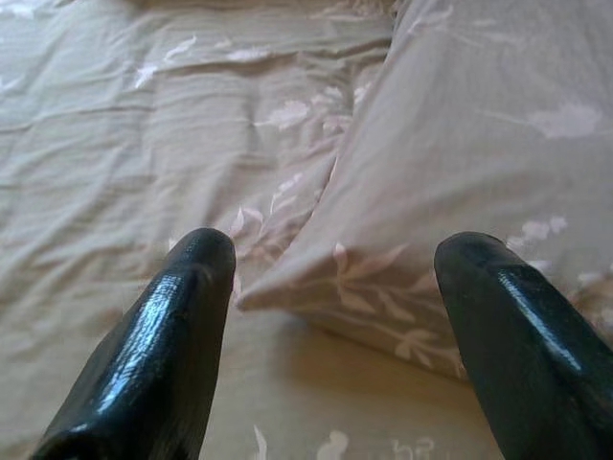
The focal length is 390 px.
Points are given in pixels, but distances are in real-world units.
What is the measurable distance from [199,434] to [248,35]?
26.65 inches

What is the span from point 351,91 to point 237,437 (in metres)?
0.468

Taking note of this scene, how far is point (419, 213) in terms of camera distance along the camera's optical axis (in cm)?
28.3

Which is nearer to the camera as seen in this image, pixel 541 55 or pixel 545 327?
pixel 545 327

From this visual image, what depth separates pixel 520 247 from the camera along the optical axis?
262 millimetres

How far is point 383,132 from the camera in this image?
36.1 centimetres

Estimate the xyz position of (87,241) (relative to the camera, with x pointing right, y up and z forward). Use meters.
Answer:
(-0.217, -0.013, 0.380)

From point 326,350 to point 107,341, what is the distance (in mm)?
278

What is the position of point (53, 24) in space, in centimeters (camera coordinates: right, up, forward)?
(-41.9, 33.4, 63.4)

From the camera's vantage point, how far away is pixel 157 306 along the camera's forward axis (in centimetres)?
6.5

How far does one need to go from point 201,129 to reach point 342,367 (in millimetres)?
343

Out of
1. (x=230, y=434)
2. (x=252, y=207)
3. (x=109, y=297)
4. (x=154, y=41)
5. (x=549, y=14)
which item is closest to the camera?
(x=230, y=434)

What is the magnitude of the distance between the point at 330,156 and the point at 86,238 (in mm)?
278

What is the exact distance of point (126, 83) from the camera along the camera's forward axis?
0.550 m

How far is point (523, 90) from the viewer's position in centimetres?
37.9

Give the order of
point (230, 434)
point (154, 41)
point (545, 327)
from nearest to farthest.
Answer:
point (545, 327), point (230, 434), point (154, 41)

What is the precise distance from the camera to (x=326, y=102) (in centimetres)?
54.8

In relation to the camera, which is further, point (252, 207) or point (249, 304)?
point (252, 207)

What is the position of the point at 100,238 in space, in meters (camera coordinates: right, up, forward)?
(-0.206, -0.010, 0.383)

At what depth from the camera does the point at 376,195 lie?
0.984 ft

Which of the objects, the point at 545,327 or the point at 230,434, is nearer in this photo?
the point at 545,327

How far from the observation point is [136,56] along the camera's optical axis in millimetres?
594

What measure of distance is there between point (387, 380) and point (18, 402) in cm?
28.2
